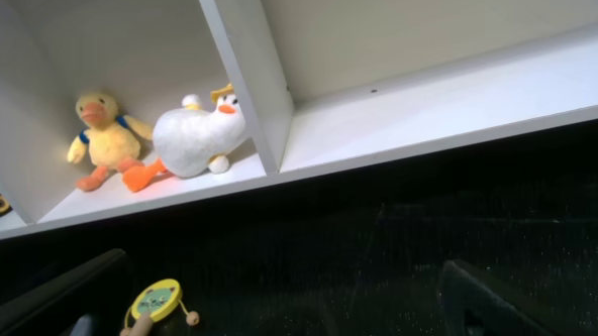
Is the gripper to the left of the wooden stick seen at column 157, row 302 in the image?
No.
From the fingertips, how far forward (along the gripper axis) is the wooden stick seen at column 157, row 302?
The gripper's remaining advance to be level with the wooden stick seen at column 157, row 302 is 0.113 metres.
